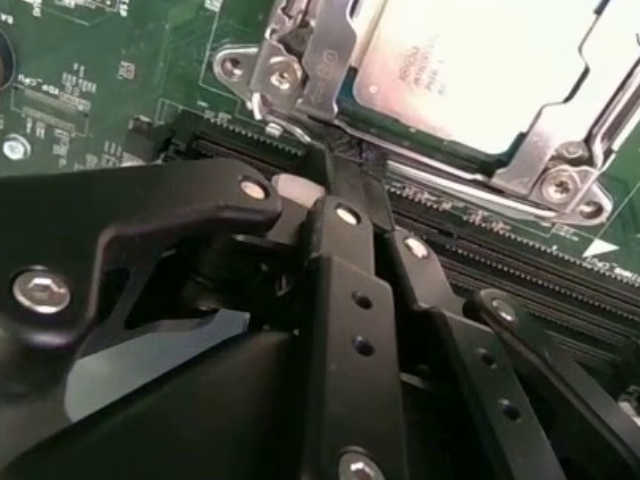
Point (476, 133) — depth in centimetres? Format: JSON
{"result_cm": 14.1}
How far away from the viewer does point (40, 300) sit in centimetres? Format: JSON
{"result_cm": 6.8}
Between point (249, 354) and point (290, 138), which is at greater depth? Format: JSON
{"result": "point (290, 138)"}
